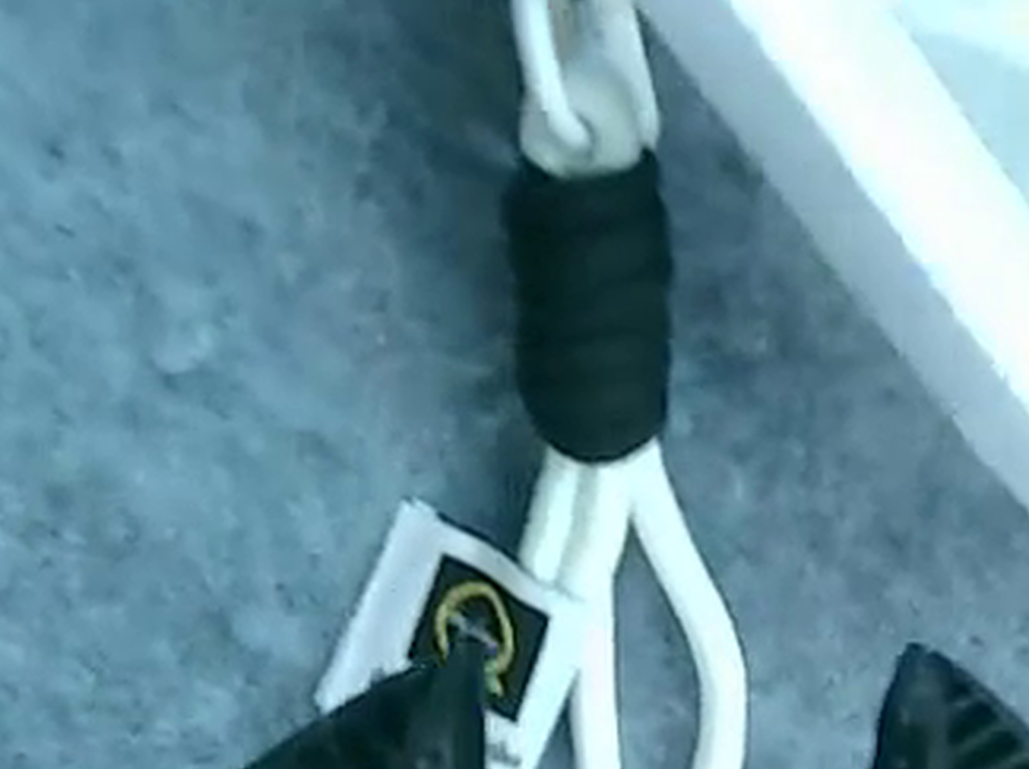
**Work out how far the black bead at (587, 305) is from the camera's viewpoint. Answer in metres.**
~0.152 metres.

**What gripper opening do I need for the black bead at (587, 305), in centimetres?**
~1.7 centimetres.

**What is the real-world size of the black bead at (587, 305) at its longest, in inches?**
~1.2 inches.

